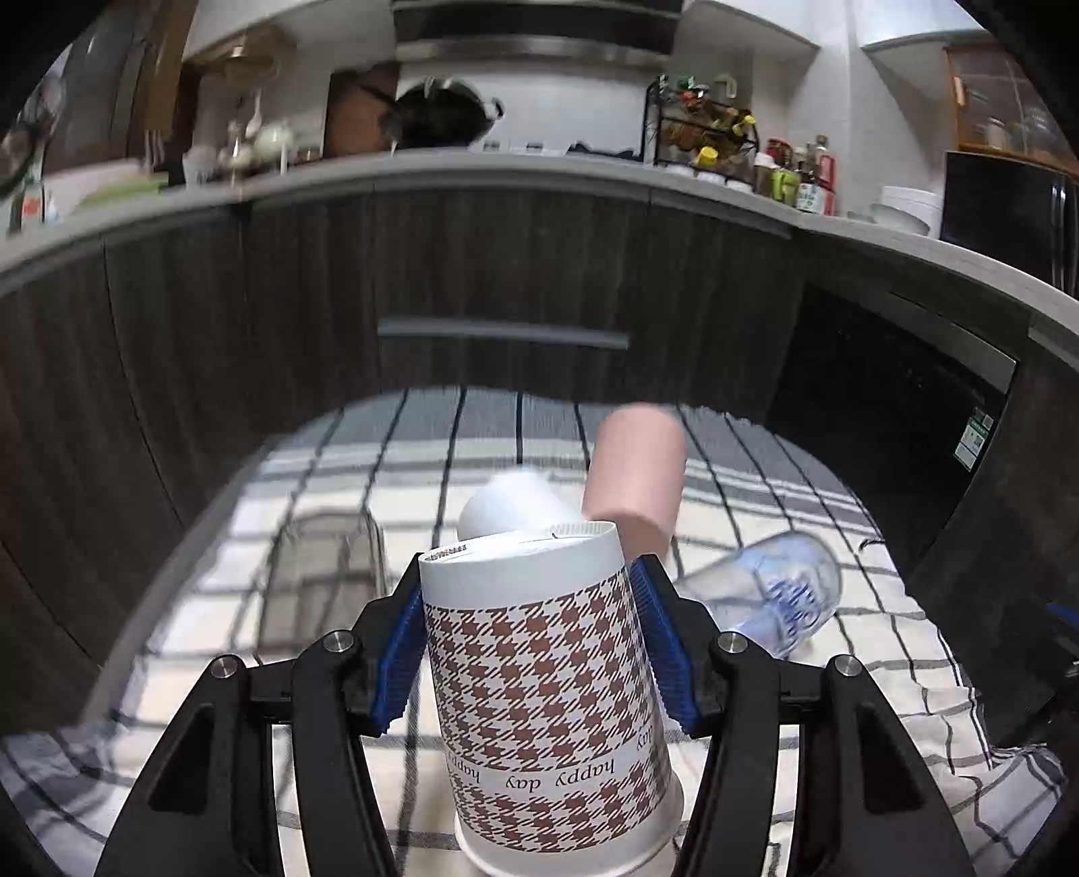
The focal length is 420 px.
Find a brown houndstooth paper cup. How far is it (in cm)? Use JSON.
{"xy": [564, 784], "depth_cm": 6.5}
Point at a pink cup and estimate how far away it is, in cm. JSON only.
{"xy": [634, 482], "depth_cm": 25.3}
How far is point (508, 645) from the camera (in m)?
0.075
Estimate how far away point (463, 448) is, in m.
0.374
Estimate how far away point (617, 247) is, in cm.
79.6
